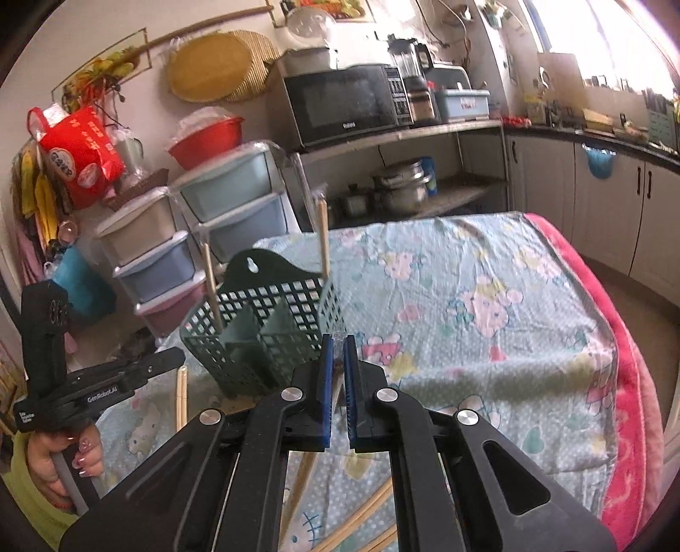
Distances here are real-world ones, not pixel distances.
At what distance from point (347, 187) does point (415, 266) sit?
877 mm

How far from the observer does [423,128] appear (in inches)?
33.84

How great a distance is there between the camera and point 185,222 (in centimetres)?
76.0

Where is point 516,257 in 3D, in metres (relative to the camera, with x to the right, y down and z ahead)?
(0.310, -0.038, 0.376)

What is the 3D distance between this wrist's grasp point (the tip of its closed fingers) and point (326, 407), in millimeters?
52

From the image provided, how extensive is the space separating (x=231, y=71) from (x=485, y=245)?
44.65 inches

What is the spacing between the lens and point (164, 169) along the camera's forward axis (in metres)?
0.70

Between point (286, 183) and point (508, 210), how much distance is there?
1236 millimetres

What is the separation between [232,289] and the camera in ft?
0.97

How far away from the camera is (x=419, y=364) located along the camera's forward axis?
271 mm

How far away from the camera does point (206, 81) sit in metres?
0.74

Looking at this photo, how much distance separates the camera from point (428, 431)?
6.1 centimetres

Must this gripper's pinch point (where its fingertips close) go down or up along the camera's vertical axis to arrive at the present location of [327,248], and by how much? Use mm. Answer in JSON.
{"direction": "up", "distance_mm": 65}

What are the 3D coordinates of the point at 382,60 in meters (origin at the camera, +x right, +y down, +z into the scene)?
(0.238, -1.164, 1.007)

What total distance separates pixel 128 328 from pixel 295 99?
125.1 centimetres

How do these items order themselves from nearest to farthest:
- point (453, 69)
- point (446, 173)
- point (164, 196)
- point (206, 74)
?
1. point (164, 196)
2. point (206, 74)
3. point (453, 69)
4. point (446, 173)

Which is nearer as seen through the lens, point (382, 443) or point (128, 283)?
point (382, 443)

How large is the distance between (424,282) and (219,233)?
0.66m

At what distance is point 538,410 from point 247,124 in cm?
123.9

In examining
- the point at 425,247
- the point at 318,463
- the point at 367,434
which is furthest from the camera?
the point at 425,247

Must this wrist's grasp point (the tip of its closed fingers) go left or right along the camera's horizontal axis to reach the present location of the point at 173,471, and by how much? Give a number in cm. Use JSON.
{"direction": "left", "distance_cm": 4.5}

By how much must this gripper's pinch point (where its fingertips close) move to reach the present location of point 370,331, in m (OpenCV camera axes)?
(0.043, 0.033, 0.212)

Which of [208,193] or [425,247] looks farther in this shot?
[208,193]

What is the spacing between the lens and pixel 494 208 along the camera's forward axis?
1.32m

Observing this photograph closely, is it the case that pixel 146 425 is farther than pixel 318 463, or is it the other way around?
pixel 146 425

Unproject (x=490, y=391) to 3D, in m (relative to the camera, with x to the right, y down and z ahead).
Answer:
(0.148, 0.109, 0.204)

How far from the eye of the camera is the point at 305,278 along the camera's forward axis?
269 millimetres
